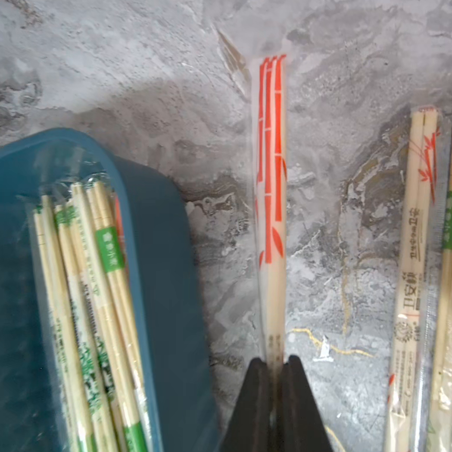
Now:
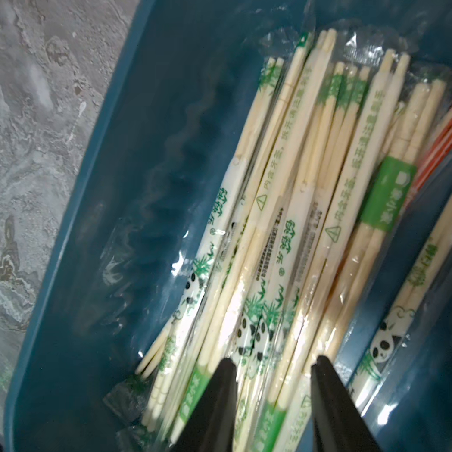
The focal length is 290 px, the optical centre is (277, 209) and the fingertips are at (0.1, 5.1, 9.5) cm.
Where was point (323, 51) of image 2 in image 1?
[44, 207]
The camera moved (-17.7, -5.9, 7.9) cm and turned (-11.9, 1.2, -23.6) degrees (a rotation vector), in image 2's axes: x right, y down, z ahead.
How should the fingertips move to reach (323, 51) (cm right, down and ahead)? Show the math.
Match in image 1: (44, 207)
Lens distortion: small
Without the rotation = (44, 207) rotated by (11.9, -1.2, 23.6) degrees = (54, 44)
Parallax in x = 54 − 323 = -269 px
Pixels from centre = 54 − 277 = -223 px
Depth = (focal length × move right − pixels from centre × move ahead) ÷ parallax = (290 × (-17.7) − (-223) × 7.9) ÷ (-269) = (-5133 − (-1761.7)) ÷ (-269) = -3371.3 ÷ (-269) = 12.5 cm
Right of the camera ≈ 2.0 cm
Down from the camera ≈ -6.4 cm
From the fingertips = (right, down, depth) − fingertips = (2.0, -6.4, 12.5) − (0.1, 5.1, 9.5) = (1.9, -11.5, 3.0) cm
Would the fingertips close on that exact spot? no
